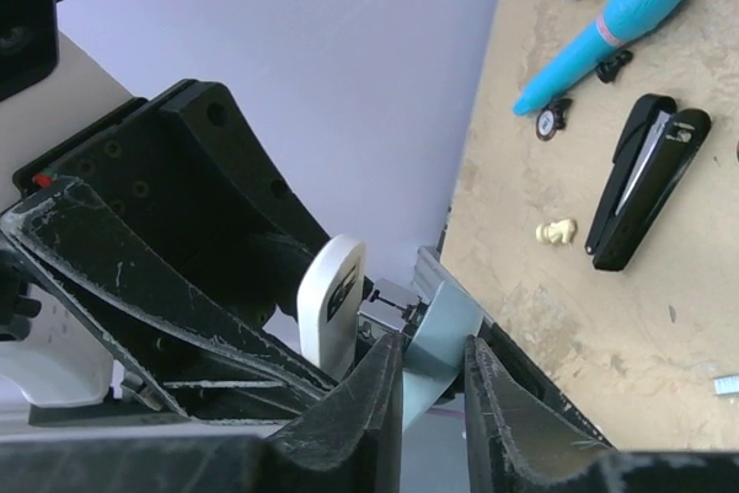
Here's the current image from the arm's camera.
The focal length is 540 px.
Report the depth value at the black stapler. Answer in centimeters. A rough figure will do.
42
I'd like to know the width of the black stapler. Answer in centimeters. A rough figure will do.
5
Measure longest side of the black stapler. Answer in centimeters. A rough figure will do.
15
